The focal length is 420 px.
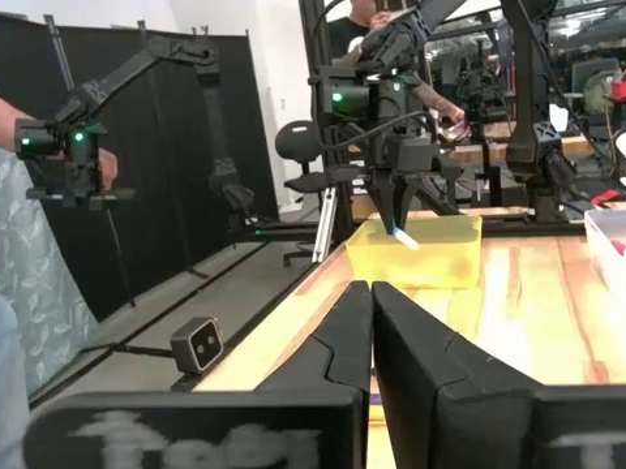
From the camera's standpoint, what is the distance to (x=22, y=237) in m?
1.903

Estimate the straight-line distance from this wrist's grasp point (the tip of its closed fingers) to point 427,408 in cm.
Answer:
4.5

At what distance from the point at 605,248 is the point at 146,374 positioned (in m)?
1.902

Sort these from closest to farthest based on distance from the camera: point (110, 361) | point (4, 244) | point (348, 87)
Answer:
point (348, 87) → point (4, 244) → point (110, 361)

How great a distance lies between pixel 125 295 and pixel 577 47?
12.841 feet

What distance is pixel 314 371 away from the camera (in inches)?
2.47

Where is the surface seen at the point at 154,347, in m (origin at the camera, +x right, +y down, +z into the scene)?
(-0.778, 0.557, 2.138)

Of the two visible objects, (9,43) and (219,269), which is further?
(219,269)

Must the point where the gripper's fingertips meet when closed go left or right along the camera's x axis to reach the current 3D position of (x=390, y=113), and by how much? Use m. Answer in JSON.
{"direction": "right", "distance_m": 0.085}

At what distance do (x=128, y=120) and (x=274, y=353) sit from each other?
2.469 m

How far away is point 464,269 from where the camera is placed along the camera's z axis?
542mm

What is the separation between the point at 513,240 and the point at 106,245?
90.92 inches

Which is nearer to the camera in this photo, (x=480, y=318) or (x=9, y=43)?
(x=480, y=318)

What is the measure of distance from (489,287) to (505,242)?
169 mm

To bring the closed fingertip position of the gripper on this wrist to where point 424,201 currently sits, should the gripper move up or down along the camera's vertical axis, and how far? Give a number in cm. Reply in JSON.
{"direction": "up", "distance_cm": 7.7}

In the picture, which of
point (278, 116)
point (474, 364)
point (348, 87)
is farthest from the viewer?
point (278, 116)

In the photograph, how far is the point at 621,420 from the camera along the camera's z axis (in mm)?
33

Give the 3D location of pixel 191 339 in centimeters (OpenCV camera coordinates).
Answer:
(-12.6, 10.9, 44.8)

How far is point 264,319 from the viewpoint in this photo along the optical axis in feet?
1.862

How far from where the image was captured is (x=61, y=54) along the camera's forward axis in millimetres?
2253

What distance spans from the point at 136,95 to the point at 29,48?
58.5 centimetres

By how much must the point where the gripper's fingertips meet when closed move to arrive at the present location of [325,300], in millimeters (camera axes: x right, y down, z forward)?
(1, 73, 482)

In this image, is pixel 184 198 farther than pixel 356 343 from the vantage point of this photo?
Yes

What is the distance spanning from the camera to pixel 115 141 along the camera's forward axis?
8.184 feet

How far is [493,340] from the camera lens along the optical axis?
434 mm

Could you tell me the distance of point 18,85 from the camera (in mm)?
2065

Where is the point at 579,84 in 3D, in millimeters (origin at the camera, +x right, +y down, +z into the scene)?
(2258, -1275, 3434)
